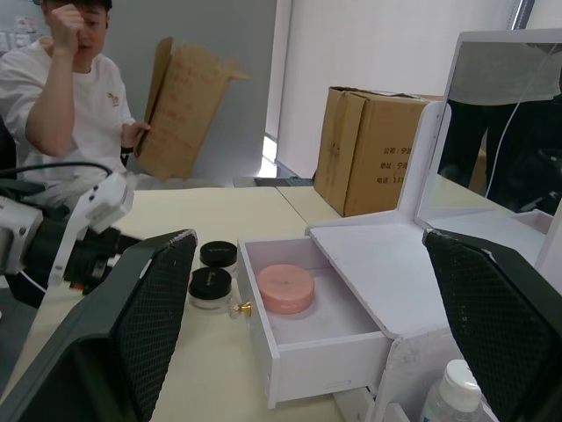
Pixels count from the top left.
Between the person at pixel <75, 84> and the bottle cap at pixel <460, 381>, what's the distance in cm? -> 110.3 centimetres
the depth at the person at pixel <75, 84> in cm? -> 94.9 centimetres
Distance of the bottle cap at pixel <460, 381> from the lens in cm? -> 20.4 centimetres
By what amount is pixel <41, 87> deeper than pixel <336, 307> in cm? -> 58.4 centimetres
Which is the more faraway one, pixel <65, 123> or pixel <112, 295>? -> pixel <65, 123>
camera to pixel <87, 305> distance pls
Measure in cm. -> 6.2 centimetres
